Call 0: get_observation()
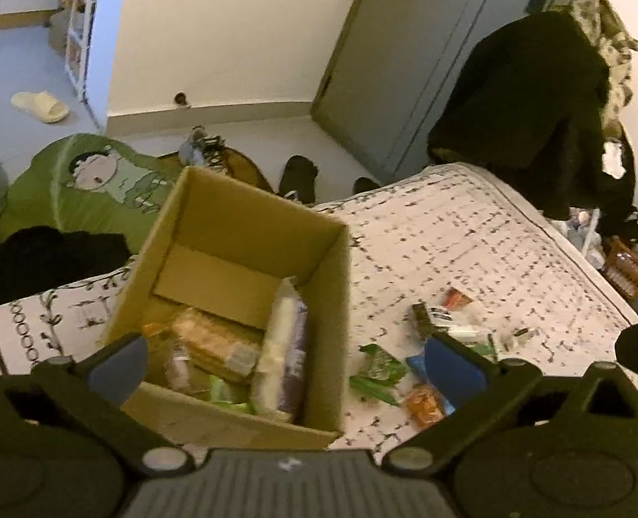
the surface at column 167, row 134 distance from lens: 127.0 centimeters
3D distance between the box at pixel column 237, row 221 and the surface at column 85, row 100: 123.5 centimeters
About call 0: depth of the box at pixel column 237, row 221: 36.3 centimeters
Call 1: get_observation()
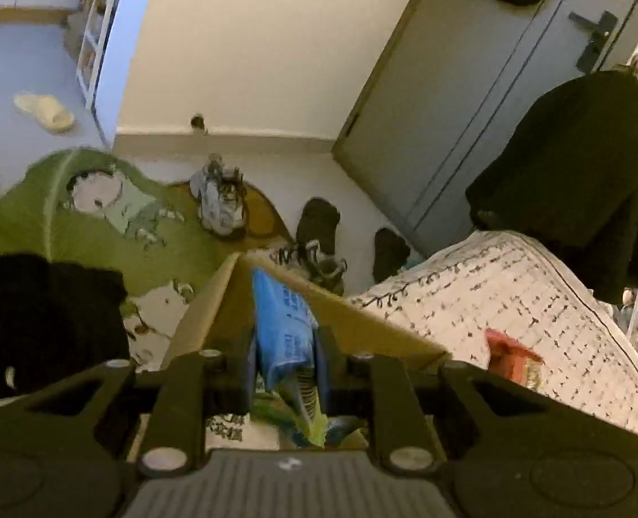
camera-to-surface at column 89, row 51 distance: 111.6 centimeters
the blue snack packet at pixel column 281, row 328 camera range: 12.9 centimeters
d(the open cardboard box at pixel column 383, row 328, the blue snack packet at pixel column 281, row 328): 12.9 centimeters
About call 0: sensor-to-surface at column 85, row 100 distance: 121.8 centimeters
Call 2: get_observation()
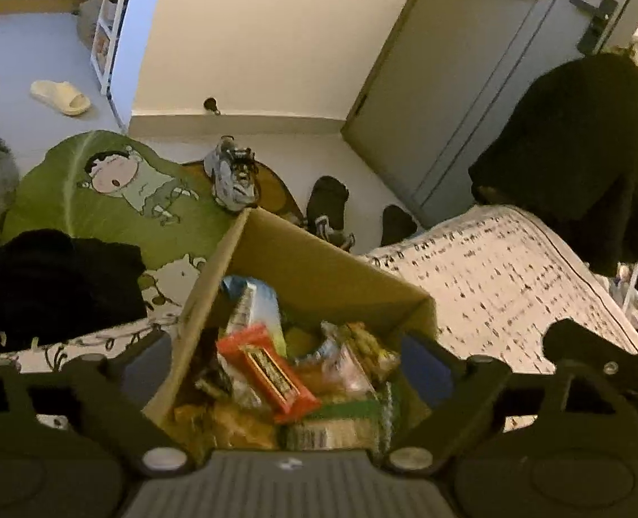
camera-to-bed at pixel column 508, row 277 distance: 53.3 centimeters
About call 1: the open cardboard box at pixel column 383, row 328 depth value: 24.6 centimeters
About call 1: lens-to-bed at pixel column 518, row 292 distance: 52.2 centimeters
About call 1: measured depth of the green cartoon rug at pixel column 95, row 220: 87.1 centimeters
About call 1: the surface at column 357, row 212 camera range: 143.0 centimeters
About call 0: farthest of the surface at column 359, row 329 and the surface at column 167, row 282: the surface at column 359, row 329
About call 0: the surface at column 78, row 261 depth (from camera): 73.2 centimeters
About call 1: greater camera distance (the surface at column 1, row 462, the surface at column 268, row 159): the surface at column 268, row 159
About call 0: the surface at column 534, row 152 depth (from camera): 68.9 centimeters
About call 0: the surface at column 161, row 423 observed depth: 24.2 centimeters
